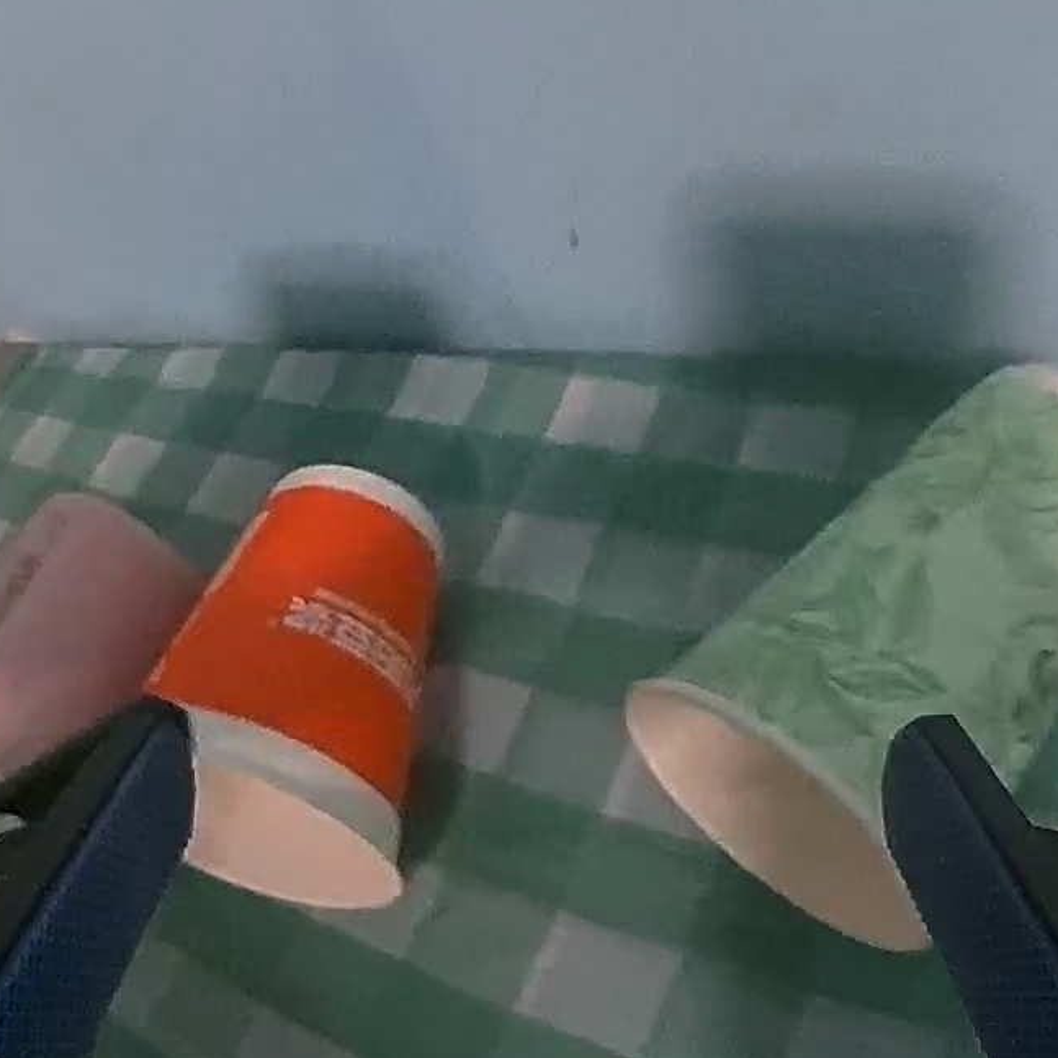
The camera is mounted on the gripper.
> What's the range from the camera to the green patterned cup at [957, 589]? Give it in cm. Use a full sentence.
In camera coordinates, the green patterned cup at [957, 589] has a depth of 18.9 centimeters.
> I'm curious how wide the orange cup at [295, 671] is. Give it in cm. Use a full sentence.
For the orange cup at [295, 671], the width is 6.8 centimeters.
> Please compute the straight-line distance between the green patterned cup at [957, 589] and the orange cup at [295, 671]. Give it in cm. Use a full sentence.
The vector from the green patterned cup at [957, 589] to the orange cup at [295, 671] has a length of 15.2 centimeters.
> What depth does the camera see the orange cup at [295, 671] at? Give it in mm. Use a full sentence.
The camera sees the orange cup at [295, 671] at a depth of 236 millimeters.
